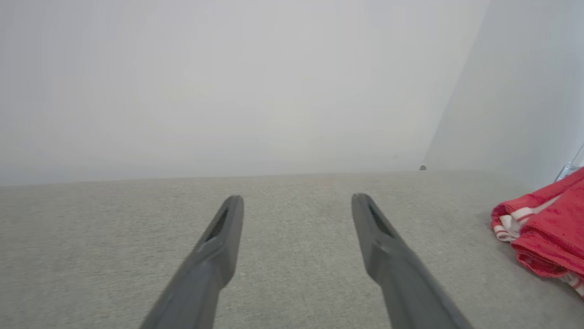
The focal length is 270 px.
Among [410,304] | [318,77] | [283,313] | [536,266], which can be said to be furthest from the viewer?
[318,77]

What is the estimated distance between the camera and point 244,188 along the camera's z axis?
0.34 meters

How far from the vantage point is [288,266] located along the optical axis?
233 millimetres

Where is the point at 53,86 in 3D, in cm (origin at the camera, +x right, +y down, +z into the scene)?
(-32.7, -10.7, 36.8)

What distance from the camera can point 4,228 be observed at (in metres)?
0.23

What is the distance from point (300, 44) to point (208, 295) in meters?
0.46

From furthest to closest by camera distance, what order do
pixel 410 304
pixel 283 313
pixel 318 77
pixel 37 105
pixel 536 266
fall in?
pixel 318 77, pixel 37 105, pixel 536 266, pixel 283 313, pixel 410 304

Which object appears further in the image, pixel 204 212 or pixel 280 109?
pixel 280 109

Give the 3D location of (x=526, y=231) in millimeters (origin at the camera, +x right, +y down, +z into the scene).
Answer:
(248, 71, 277)

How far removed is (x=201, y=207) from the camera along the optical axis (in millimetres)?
294

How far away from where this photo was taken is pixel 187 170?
49.1cm

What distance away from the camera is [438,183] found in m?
0.45

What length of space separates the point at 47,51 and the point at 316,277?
0.43m

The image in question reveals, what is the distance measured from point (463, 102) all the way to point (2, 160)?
0.91m

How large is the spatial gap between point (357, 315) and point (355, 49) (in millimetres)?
451

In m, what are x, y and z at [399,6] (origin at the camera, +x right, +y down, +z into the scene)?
(0.201, -0.295, 0.494)

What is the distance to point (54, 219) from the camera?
24.9 cm

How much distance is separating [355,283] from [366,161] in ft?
1.48

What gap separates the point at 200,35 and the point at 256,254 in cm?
33.0

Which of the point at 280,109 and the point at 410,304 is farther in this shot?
the point at 280,109

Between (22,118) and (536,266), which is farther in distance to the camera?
(22,118)

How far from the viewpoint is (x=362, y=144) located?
616 mm

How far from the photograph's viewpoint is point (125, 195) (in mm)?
300
